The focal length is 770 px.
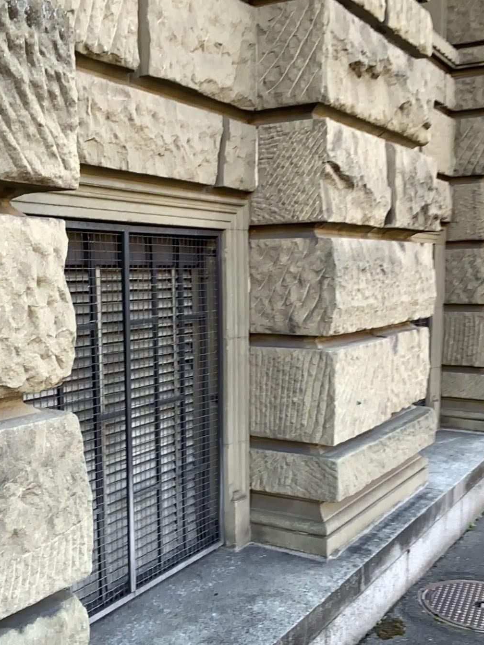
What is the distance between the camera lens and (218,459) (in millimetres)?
3629

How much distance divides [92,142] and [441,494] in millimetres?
3069

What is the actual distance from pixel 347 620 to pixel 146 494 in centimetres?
105

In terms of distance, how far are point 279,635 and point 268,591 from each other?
35 centimetres

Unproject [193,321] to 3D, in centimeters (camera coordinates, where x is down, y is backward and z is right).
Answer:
(0, -345, -22)

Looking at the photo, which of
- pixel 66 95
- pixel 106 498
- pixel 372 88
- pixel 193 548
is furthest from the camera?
pixel 372 88

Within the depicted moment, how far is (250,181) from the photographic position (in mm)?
3492

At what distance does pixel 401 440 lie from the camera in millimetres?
4216

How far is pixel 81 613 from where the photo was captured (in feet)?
6.47

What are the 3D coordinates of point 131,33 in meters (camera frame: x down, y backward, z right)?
(-1.00, -2.70, -0.38)

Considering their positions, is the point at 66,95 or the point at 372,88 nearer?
the point at 66,95

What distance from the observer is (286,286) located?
3.53 m

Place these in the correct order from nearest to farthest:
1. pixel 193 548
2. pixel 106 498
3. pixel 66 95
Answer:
pixel 66 95, pixel 106 498, pixel 193 548

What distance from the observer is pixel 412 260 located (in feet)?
13.5

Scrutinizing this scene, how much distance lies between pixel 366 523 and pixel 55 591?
217 cm

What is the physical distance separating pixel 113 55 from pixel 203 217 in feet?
2.89

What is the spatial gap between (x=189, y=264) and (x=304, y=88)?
96 cm

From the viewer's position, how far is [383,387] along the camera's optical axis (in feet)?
13.1

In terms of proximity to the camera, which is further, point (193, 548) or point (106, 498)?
point (193, 548)

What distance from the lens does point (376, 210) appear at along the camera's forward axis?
383 centimetres

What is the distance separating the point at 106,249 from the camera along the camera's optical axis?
9.40 ft

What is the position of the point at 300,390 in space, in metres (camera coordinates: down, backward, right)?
(0.31, -3.53, 0.27)
